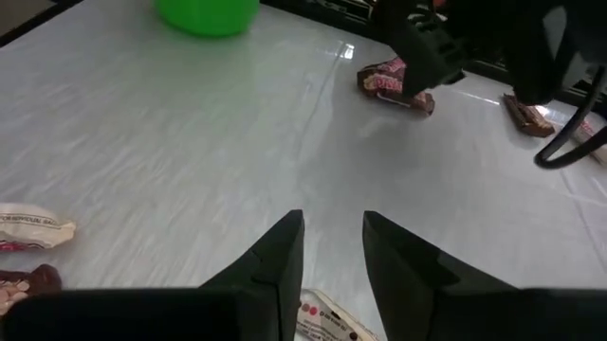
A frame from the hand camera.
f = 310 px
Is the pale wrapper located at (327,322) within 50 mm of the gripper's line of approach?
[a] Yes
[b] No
b
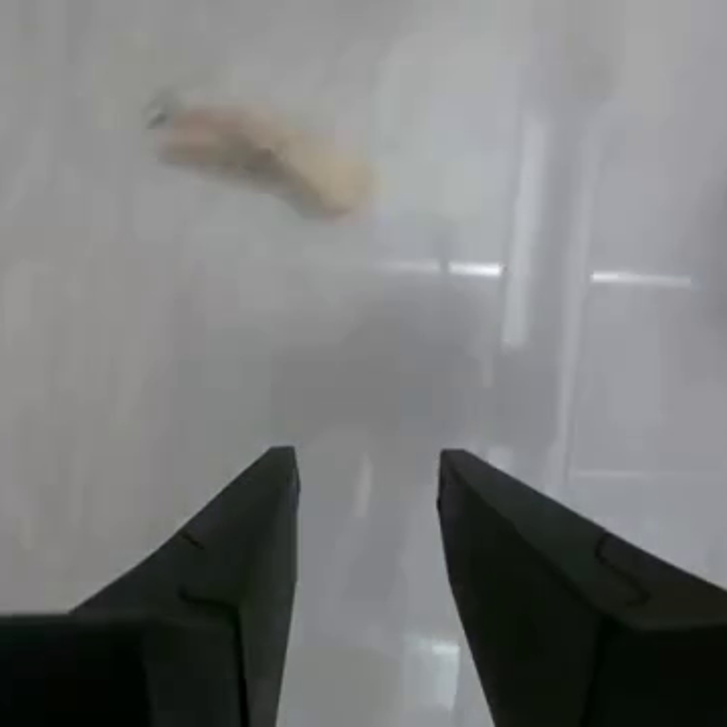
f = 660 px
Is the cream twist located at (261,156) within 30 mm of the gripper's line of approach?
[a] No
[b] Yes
a
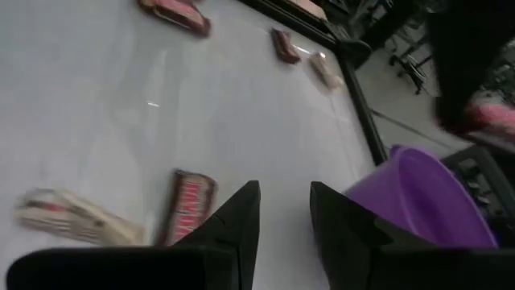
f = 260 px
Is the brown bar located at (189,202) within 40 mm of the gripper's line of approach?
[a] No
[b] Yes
a
